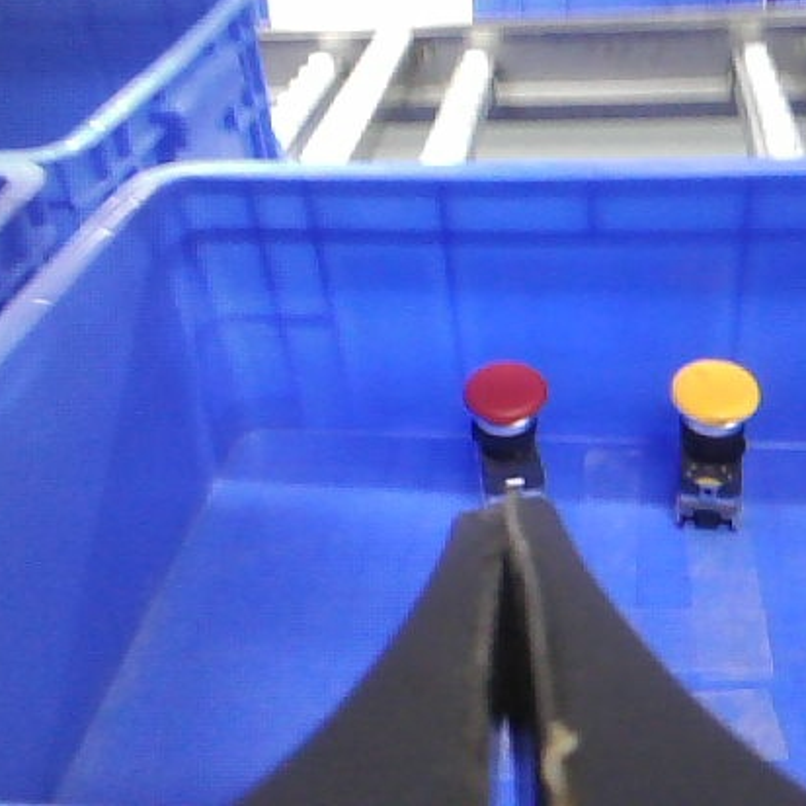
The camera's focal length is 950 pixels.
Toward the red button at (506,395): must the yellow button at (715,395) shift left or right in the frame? Left
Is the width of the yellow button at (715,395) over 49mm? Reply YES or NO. NO
